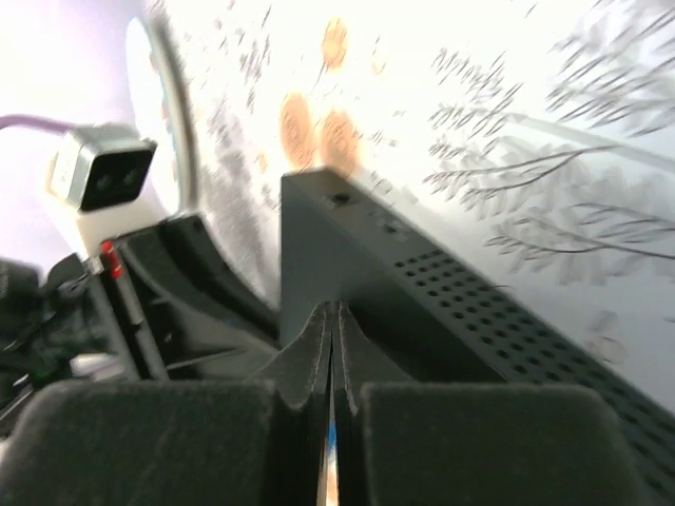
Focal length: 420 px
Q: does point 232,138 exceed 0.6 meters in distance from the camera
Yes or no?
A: no
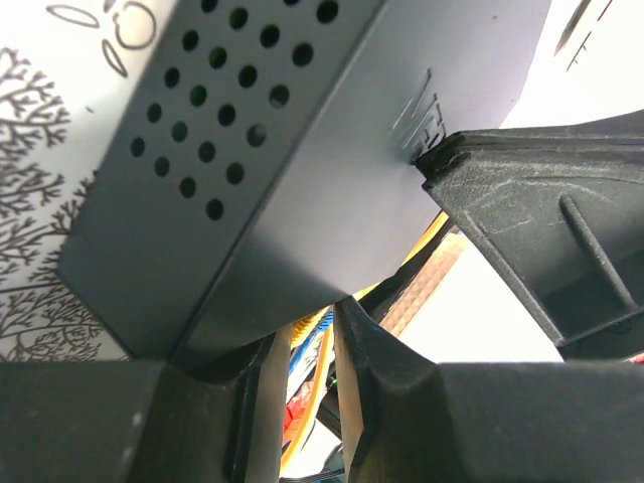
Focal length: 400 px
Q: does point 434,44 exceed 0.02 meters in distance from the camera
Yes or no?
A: yes
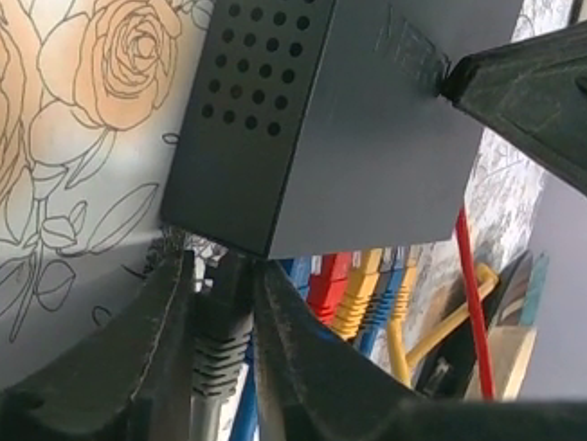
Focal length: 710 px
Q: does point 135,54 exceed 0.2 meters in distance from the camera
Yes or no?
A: no
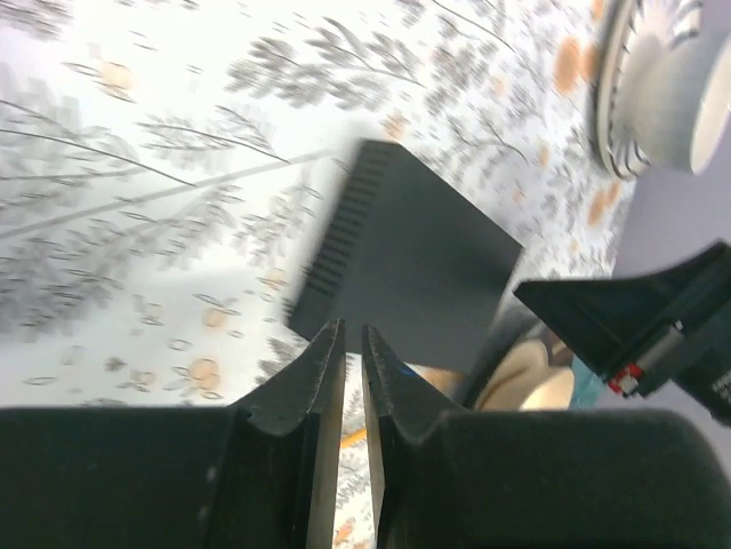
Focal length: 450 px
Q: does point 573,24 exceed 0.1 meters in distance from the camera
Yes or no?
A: yes
